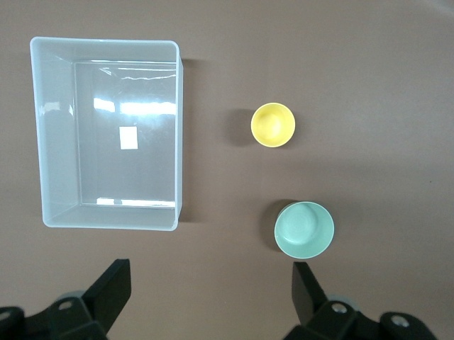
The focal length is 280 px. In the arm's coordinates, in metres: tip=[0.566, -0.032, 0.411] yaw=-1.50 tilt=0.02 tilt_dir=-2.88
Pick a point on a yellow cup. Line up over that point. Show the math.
Yellow cup: at (273, 120)
Going straight down, the gripper lands at: (223, 181)
Gap right in the picture: about 0.103 m
Gap up in the picture: about 0.124 m
Picture right, in the arm's axes = (cos(yaw), sin(yaw)) = (cos(-1.50), sin(-1.50)) = (0.071, -0.997)
Picture up, in the arm's axes = (-sin(yaw), cos(yaw)) = (0.997, 0.071)
Move = gap right * picture right + gap up * picture up = 0.103 * (0.071, -0.997) + 0.124 * (0.997, 0.071) = (0.131, -0.094) m
Target = tip + move = (0.566, -0.032) + (0.131, -0.094) = (0.697, -0.126) m
Length of the move = sqrt(0.131^2 + (-0.094)^2) = 0.161 m
Lined up before the move (within 0.02 m)? 0.161 >= 0.02, so no
